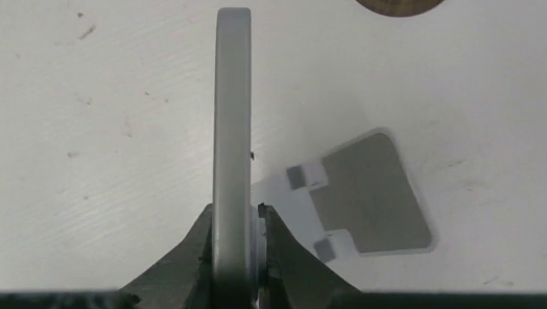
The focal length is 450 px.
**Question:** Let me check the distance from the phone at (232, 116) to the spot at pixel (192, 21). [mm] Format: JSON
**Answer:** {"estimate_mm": 273}

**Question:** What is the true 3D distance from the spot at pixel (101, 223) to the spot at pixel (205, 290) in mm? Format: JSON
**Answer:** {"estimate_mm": 286}

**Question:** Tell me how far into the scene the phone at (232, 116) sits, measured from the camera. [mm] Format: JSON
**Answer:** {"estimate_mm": 101}

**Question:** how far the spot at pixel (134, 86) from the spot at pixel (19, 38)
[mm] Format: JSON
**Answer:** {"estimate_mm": 105}

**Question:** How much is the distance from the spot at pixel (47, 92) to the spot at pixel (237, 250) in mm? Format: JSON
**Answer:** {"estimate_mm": 317}

